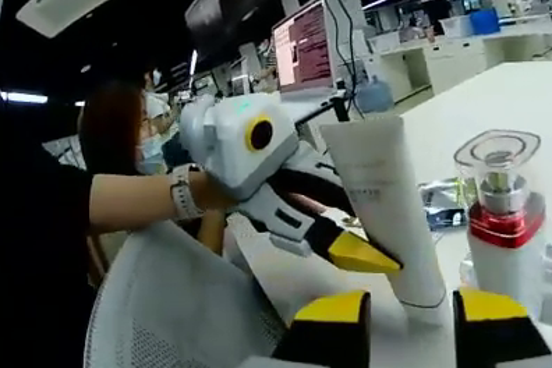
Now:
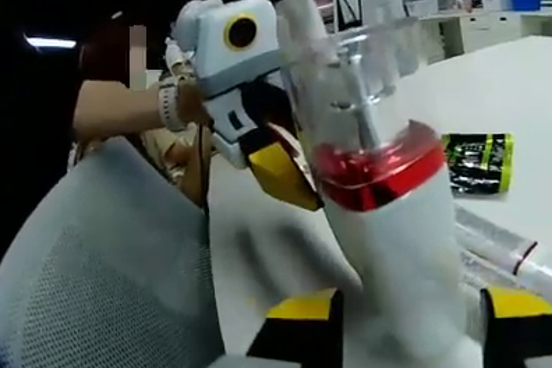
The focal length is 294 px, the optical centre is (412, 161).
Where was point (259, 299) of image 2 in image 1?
hidden
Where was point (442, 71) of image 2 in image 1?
[430, 115]
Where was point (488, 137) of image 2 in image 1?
hidden
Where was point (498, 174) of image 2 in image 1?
hidden
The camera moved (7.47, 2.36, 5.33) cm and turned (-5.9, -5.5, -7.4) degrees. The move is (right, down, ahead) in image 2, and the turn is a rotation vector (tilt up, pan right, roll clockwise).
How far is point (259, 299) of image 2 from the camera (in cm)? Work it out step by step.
Same point in image 1: hidden, so can't triangulate
Depth ≈ 19.5 cm
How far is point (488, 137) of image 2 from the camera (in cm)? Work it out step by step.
Same point in image 1: hidden, so can't triangulate
Depth ≈ 34.7 cm
